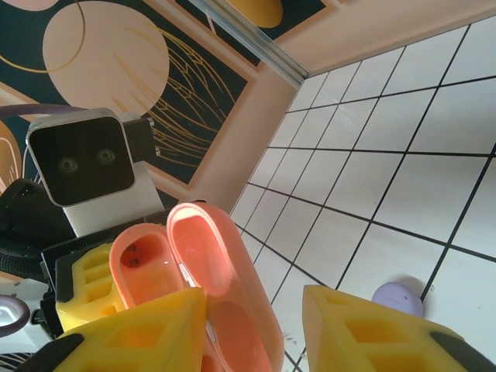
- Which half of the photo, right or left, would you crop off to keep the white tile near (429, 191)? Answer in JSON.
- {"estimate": "left"}
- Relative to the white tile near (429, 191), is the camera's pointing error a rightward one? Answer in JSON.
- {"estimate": "no"}
